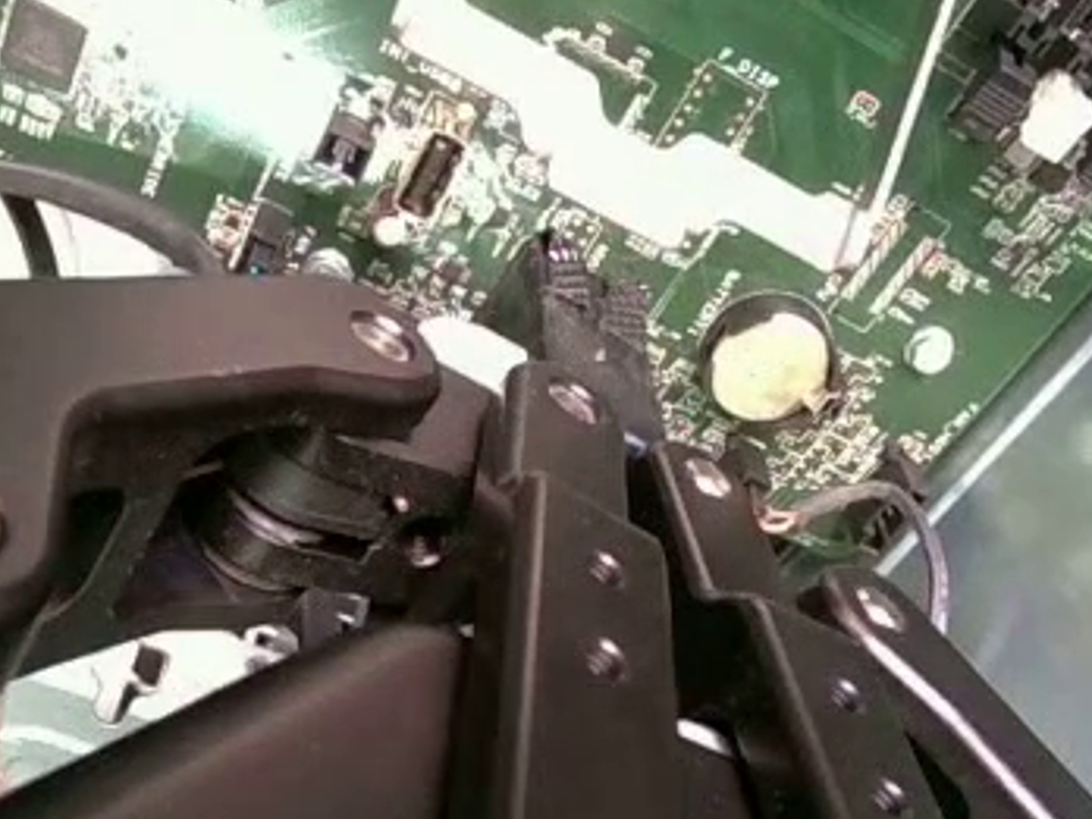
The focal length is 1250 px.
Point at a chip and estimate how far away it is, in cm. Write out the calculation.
Pixel: (45, 39)
Edge pixels: (4, 30), (79, 55)
Apparent size = sqrt((79 - 4)**2 + (55 - 30)**2) = 79 px
Real size ~ 1.1 cm
Distance = focal length * real size / apparent size = 1250 * 1.1 / 79 = 17.4 cm
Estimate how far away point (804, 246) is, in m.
0.20
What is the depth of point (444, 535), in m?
0.13
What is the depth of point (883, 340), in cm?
20.7
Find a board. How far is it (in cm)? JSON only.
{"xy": [757, 29], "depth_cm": 17.6}
